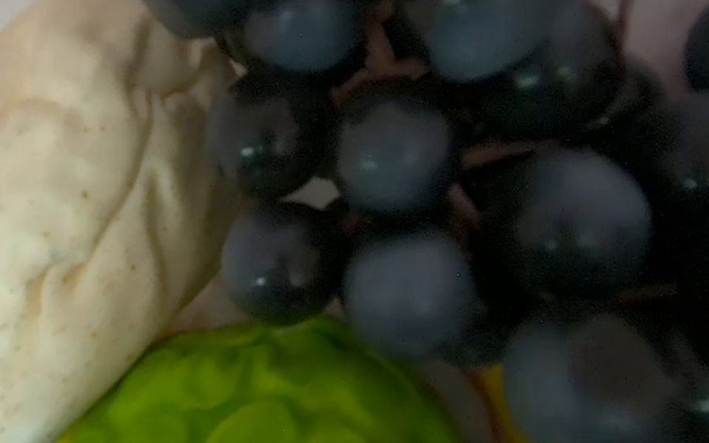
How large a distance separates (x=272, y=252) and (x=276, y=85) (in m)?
0.02

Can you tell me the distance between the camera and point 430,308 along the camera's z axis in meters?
0.07

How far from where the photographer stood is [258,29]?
72mm

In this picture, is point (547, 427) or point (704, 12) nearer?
point (547, 427)

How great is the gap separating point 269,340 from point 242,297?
0.01 meters

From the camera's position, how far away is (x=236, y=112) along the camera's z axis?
0.243 ft

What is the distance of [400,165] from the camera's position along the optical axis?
0.07 meters

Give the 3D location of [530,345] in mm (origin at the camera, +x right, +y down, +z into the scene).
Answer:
(21, 14, 71)

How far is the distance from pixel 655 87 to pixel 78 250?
92 millimetres

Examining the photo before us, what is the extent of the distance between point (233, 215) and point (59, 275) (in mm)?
31

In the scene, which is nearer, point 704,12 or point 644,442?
point 644,442

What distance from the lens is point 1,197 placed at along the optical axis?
0.247ft

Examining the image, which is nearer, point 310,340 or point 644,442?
point 644,442

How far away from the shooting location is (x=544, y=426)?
6.8 cm

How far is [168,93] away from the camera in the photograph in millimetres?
86

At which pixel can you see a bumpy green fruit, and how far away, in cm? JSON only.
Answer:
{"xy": [247, 414], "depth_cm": 7.9}

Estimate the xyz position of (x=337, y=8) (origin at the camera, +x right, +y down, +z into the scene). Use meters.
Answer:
(-0.003, -0.027, 0.071)

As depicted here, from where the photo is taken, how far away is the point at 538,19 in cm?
6.8
